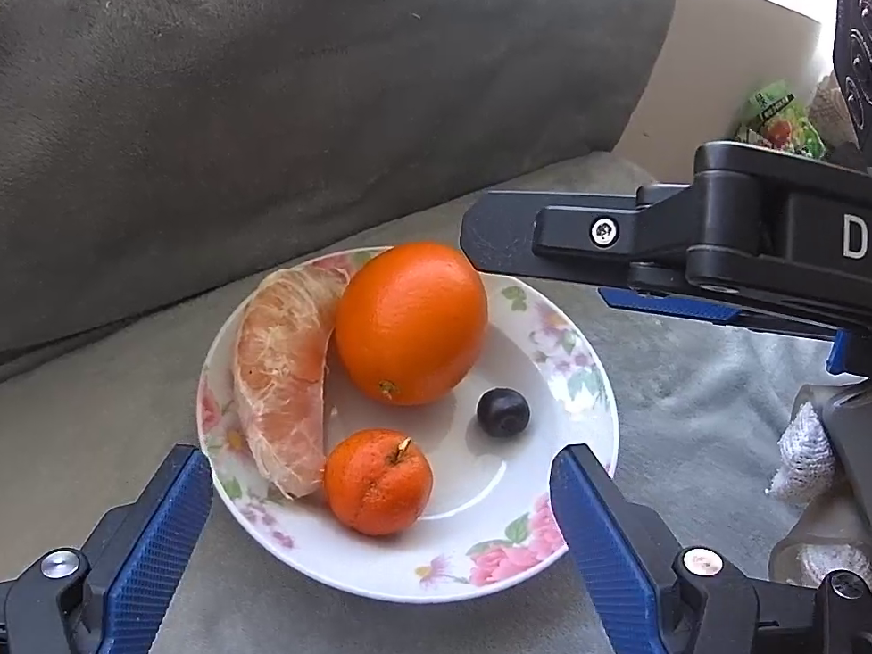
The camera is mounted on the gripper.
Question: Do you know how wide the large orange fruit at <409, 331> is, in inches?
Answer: It's about 2.5 in across.

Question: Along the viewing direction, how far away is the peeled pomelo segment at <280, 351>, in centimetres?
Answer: Roughly 20.9 cm.

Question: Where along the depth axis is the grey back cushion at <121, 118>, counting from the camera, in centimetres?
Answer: I'd estimate 19.1 cm.

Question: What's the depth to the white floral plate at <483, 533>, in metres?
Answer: Looks like 0.198 m.

